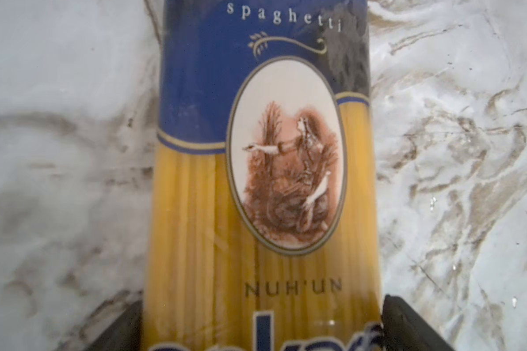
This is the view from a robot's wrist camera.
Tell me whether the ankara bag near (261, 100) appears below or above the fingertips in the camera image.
above
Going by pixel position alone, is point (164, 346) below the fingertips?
yes
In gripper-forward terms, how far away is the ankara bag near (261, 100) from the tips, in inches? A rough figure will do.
1
